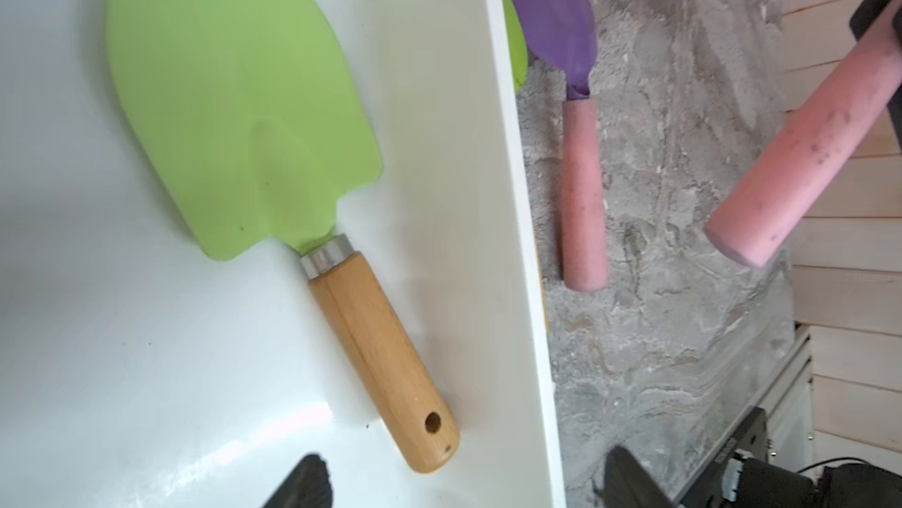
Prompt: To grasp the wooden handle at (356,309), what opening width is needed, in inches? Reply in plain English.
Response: The wooden handle at (356,309) is approximately 0.8 inches in width.

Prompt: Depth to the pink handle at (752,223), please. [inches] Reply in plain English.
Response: In this image, the depth of the pink handle at (752,223) is roughly 6.4 inches.

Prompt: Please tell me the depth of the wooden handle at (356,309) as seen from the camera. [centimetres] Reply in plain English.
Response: In this image, the depth of the wooden handle at (356,309) is roughly 15.9 centimetres.

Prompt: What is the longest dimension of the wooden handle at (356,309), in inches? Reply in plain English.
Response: A ruler laid along the wooden handle at (356,309) would read about 3.1 inches.

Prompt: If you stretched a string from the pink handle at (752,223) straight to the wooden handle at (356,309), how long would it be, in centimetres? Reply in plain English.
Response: The wooden handle at (356,309) lies at a distance from the pink handle at (752,223) of about 14.0 centimetres.

